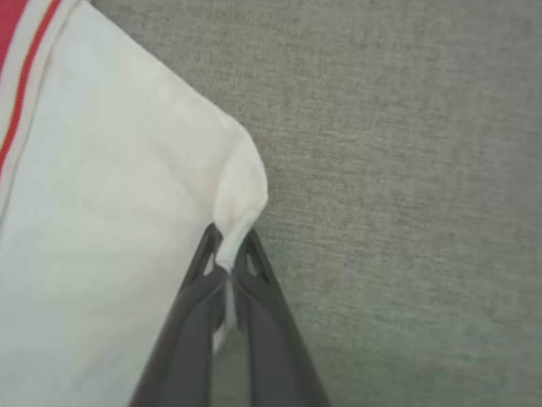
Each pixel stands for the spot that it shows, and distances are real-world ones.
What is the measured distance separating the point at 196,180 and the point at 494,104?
0.323 ft

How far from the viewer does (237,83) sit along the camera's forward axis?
0.114 meters

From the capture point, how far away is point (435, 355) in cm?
11.1

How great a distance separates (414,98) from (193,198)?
0.078 m

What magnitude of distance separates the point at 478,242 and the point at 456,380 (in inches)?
1.69

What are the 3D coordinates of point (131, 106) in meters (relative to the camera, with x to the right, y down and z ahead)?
(-0.048, -0.033, 0.108)

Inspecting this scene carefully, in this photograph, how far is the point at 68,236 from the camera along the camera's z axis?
0.340 feet

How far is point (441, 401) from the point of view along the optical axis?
11.0 centimetres

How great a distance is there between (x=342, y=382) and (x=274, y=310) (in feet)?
0.177

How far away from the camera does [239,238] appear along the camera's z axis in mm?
88

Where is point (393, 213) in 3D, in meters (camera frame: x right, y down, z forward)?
(0.038, 0.003, 0.112)

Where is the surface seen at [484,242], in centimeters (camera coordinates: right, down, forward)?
(6.5, 1.2, 11.3)

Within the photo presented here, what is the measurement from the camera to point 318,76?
0.115 m

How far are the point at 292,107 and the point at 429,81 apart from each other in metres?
0.045

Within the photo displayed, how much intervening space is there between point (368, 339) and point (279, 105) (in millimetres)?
80

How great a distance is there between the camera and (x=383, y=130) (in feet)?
0.374

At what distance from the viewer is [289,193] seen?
0.111 metres

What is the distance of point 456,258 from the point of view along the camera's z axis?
0.112 m
